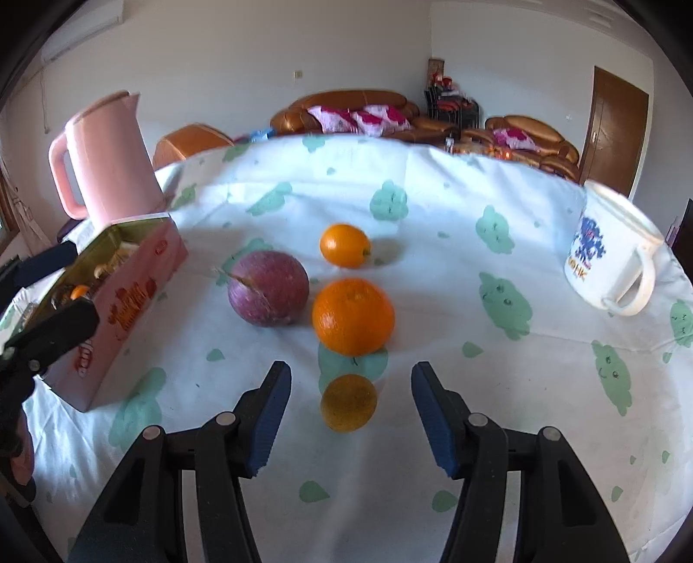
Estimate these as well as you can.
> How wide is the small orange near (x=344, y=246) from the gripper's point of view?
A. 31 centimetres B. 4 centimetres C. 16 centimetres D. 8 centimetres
B.
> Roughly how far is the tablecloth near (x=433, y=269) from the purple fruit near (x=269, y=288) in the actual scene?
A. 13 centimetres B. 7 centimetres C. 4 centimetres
A.
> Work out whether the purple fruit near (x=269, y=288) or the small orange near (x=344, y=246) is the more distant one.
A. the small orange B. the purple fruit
A.
